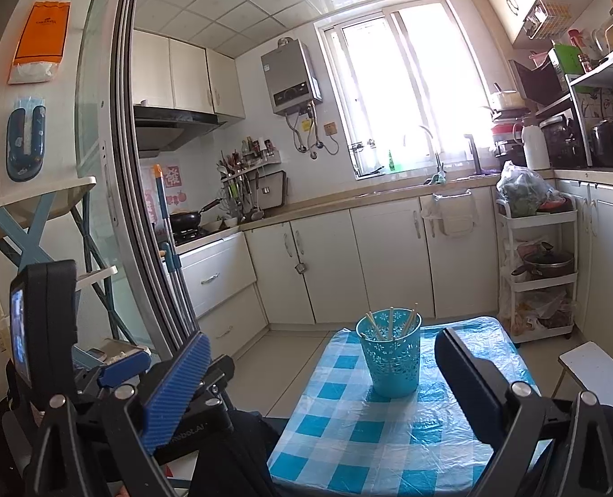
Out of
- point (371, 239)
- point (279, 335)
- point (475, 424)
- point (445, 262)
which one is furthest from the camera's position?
point (279, 335)

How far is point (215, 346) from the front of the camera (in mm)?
1418

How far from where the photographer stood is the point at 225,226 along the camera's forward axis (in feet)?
6.97

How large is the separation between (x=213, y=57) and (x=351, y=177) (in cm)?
153.5

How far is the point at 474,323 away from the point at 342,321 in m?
1.04

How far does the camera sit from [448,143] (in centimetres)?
159.4

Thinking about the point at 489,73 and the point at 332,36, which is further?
the point at 332,36

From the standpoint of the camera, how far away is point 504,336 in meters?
0.53

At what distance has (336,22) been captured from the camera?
167.6 centimetres

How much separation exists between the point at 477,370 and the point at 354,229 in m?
1.38

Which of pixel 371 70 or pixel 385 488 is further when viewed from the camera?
pixel 371 70

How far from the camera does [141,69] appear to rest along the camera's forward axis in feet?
3.99

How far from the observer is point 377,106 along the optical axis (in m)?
1.75

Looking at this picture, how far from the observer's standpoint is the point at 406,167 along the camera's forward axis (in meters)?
1.76

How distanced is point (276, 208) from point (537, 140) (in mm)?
1786

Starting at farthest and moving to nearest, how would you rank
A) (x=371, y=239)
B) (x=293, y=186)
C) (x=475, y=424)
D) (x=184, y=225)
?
(x=293, y=186), (x=184, y=225), (x=371, y=239), (x=475, y=424)

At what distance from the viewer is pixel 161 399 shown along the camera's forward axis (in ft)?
0.23

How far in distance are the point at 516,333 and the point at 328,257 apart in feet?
3.50

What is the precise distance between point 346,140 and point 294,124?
16.57 inches

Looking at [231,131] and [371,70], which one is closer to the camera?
[371,70]

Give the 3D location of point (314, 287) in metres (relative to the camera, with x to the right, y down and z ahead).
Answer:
(0.045, 0.228, 1.630)

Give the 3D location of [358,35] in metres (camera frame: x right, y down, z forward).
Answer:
(0.375, -1.680, 1.664)

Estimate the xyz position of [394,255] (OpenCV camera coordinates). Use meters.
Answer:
(0.451, 0.033, 1.373)
